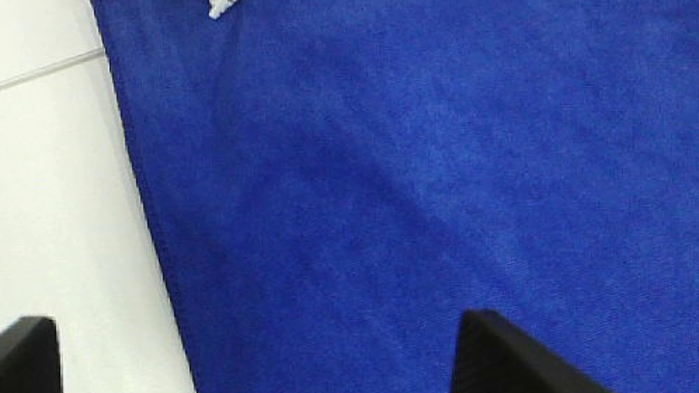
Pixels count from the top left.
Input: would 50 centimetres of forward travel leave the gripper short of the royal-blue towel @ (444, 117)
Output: no
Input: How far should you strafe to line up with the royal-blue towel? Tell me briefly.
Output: Something like 9.5 centimetres to the right.
